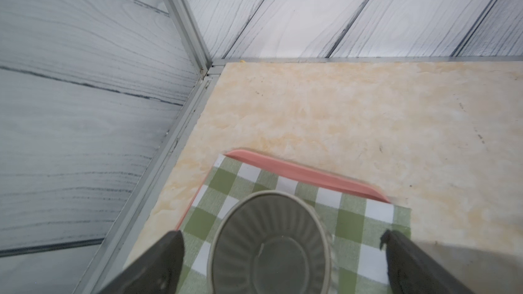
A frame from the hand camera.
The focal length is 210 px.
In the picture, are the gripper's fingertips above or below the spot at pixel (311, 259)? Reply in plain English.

In the picture, the gripper's fingertips are above the spot at pixel (311, 259).

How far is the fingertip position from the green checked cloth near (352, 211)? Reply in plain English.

From the end effector fingertips to the green checked cloth near (352, 211) it is 144 millimetres.

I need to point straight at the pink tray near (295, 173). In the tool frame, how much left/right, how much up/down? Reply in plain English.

To line the gripper up with the pink tray near (295, 173) in its own frame, it should move 22 millimetres to the right and 81 millimetres down.

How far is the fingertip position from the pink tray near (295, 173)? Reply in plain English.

From the end effector fingertips to the pink tray near (295, 173) it is 157 millimetres.

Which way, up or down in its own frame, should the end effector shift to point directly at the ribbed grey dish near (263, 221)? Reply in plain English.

For pointing at the ribbed grey dish near (263, 221), the required vertical shift in the gripper's frame is down.

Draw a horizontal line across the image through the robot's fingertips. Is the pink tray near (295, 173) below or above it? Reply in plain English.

The pink tray near (295, 173) appears above the robot's fingertips in the image.

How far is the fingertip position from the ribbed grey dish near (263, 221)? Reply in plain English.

From the end effector fingertips to the ribbed grey dish near (263, 221) it is 108 millimetres.

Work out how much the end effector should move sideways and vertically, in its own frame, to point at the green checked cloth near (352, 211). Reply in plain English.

The alignment correction needed for the green checked cloth near (352, 211) in the gripper's own frame is 77 millimetres to the right and 87 millimetres down.

